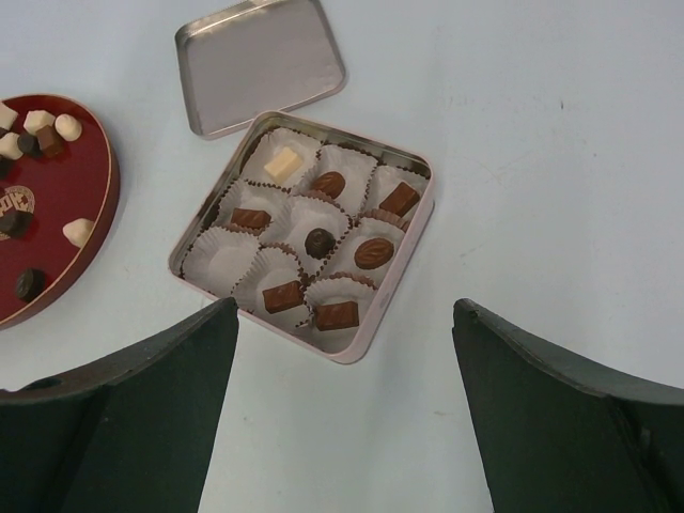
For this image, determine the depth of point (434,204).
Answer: roughly 37.5 cm
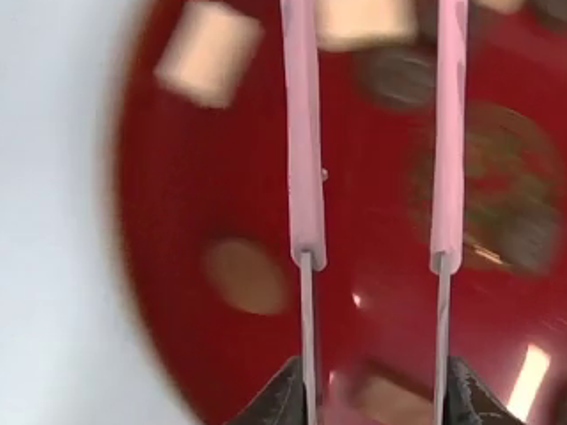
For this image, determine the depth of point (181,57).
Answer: roughly 27.8 cm
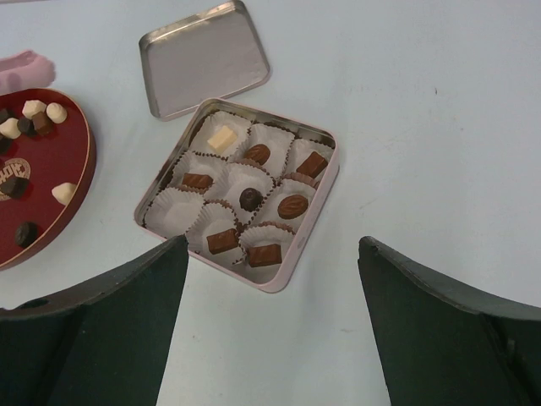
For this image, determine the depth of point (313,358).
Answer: roughly 32.7 cm
